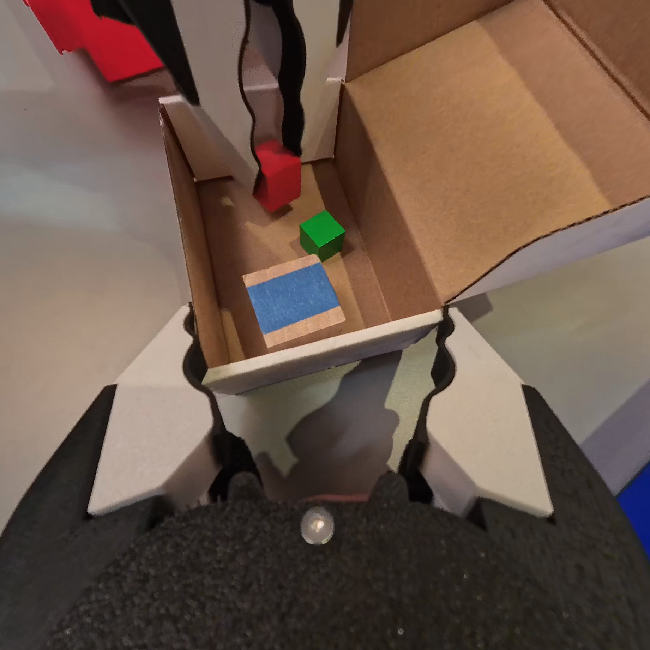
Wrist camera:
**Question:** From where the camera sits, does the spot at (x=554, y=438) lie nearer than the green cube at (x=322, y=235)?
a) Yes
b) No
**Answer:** a

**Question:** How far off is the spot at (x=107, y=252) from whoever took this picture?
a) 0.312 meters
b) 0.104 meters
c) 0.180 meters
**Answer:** c

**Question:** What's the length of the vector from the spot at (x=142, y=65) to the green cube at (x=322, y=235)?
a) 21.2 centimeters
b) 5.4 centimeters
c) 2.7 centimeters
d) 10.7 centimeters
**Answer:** a

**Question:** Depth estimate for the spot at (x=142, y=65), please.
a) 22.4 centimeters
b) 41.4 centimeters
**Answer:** a

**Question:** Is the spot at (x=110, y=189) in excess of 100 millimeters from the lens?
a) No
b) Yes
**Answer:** b

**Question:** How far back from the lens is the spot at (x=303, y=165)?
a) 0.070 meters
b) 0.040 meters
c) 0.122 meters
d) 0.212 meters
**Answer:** d

